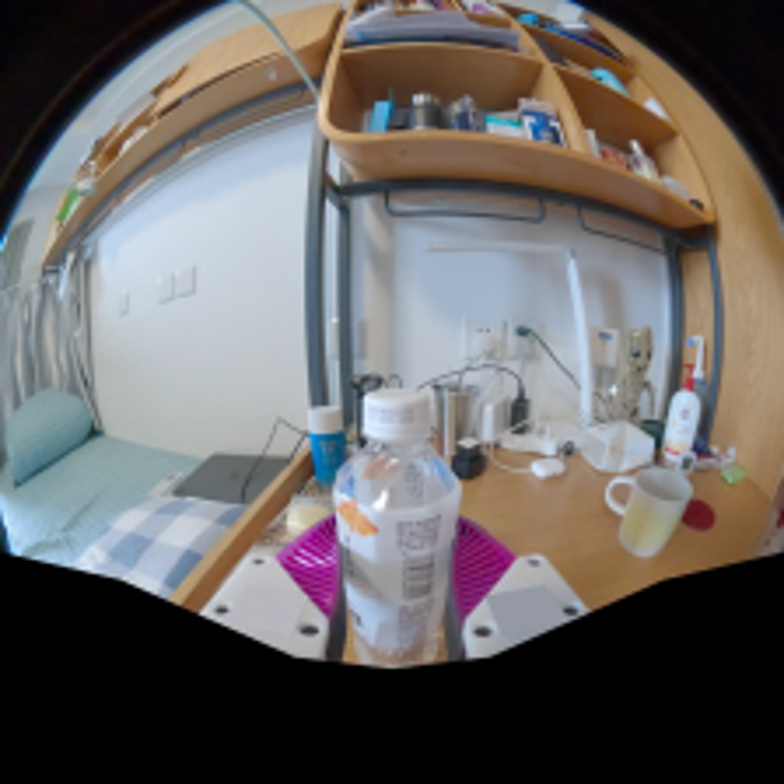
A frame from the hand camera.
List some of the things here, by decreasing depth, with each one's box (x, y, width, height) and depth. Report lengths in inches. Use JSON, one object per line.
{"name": "black laptop", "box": [172, 455, 118, 49], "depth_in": 25.2}
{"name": "white charger", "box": [480, 396, 31, 48], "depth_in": 20.1}
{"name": "stainless steel cup", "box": [434, 385, 46, 73], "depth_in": 20.0}
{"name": "clear plastic box", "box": [581, 420, 73, 52], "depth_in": 15.8}
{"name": "blue bottle with white cap", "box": [308, 406, 38, 80], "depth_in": 15.6}

